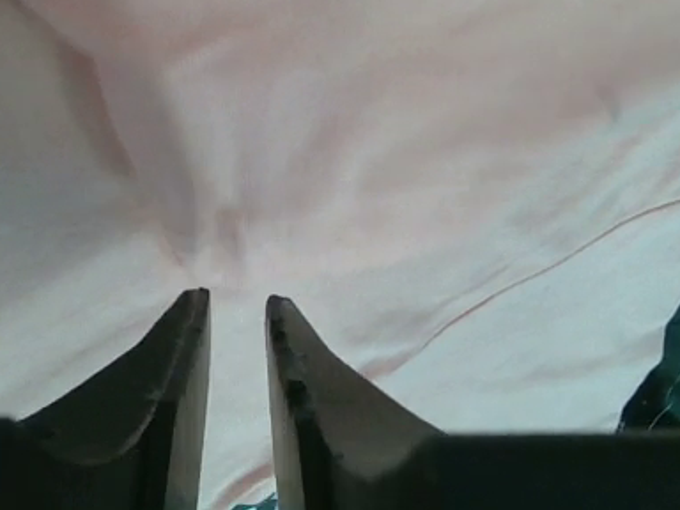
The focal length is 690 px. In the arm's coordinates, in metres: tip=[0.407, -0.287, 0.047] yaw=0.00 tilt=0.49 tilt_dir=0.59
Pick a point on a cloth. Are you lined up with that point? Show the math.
Cloth: pixel (432, 62)
Where the gripper would land: (193, 237)
Error right in the image: about 0.063 m
Error up in the image: about 0.036 m
Image right, in the arm's axes = (cos(yaw), sin(yaw)) = (cos(0.00), sin(0.00)) = (1.000, 0.000)
Image up, in the arm's axes = (-sin(yaw), cos(yaw)) = (0.000, 1.000)
Move = error right * image right + error up * image up = 0.063 * (1.000, 0.000) + 0.036 * (0.000, 1.000) = (0.063, 0.036) m
New position = tip + move = (0.407, -0.287) + (0.063, 0.036) = (0.470, -0.251) m
Distance to move = sqrt(0.063^2 + 0.036^2) = 0.073 m
Lined up (within 0.02 m)? 0.073 >= 0.02, so no
